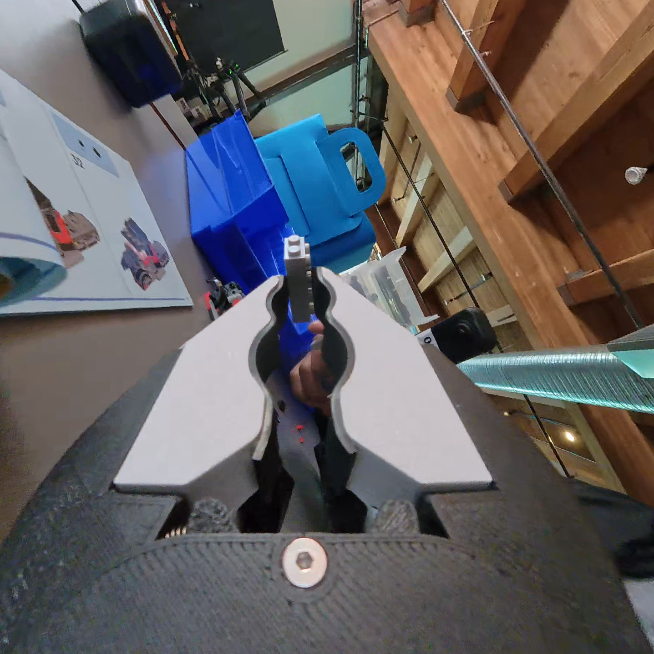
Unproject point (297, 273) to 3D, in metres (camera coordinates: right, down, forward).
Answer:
(-0.012, -0.021, 0.139)

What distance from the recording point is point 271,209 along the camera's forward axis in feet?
2.186

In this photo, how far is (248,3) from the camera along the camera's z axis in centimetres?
361.6

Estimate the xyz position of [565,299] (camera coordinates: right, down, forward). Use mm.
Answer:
(2364, -285, 3838)

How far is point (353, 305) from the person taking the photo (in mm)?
112

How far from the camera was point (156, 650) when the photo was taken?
4.3 cm

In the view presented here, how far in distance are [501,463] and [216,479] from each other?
5.2cm

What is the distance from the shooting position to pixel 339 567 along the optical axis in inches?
2.02

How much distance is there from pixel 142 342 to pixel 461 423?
0.568 feet

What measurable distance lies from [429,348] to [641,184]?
3.707 meters

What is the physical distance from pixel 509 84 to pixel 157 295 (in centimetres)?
447.6

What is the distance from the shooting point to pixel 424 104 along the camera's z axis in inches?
162.95

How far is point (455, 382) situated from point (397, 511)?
0.118ft

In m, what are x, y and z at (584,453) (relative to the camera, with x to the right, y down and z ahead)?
(3.190, 1.573, 4.878)

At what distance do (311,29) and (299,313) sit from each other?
5529 mm

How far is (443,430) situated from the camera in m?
0.076

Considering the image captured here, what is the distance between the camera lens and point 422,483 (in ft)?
0.217

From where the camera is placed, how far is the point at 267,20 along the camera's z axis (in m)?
3.856
